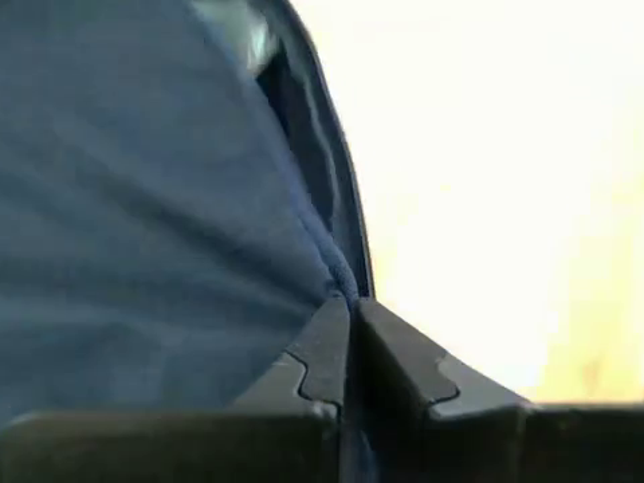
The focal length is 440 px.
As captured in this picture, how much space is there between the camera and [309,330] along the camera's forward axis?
0.272ft

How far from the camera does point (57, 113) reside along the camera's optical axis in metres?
0.165

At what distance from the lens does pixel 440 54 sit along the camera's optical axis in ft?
0.838

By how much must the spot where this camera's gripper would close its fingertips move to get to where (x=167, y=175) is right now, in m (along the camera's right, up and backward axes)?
(-0.066, 0.045, -0.052)

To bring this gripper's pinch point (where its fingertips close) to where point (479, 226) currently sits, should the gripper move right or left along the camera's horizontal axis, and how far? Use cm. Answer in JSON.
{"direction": "right", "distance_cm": 7.1}

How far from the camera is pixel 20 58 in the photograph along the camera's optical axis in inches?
6.58

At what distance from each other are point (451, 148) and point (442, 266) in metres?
0.067

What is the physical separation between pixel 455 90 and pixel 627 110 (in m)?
0.095

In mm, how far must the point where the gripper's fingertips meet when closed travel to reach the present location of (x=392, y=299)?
100

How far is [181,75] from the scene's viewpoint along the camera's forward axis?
0.167 m

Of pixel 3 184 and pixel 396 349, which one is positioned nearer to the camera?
pixel 396 349

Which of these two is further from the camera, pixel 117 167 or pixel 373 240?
pixel 373 240

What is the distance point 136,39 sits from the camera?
16.8 centimetres

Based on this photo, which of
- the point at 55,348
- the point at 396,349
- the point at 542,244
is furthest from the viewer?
the point at 542,244

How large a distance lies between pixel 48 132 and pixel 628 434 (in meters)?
0.192

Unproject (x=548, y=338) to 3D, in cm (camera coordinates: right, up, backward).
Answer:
(10.4, -4.5, -20.0)

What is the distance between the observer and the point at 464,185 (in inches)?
8.92

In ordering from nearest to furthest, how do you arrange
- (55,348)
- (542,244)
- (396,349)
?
(396,349), (55,348), (542,244)

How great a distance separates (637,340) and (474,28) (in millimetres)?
192

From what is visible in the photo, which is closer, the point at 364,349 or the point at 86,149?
the point at 364,349

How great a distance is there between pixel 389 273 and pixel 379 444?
133 mm

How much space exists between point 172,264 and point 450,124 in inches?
6.52

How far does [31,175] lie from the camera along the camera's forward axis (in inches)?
6.40

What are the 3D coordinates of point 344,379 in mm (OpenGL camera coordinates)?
(3, -21, -65)

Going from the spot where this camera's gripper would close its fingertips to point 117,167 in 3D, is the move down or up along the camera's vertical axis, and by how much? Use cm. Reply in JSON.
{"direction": "up", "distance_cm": 4.8}

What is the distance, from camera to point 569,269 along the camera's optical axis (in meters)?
0.212

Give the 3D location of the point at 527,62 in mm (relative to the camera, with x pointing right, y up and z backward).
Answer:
(120, 104, -254)
